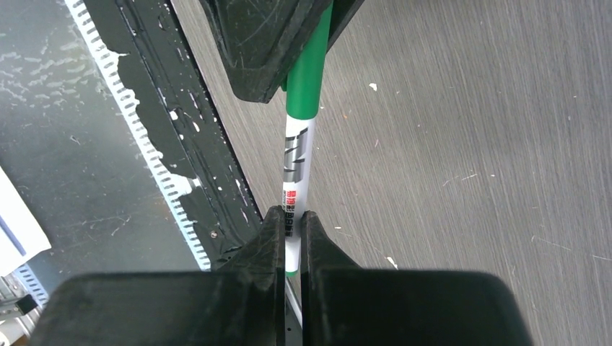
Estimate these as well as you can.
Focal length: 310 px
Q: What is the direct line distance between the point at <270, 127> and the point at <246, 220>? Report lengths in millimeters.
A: 138 mm.
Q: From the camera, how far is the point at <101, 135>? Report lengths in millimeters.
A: 440 mm.
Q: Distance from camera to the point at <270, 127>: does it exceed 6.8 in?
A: Yes.
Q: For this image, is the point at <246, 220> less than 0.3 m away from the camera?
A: No.
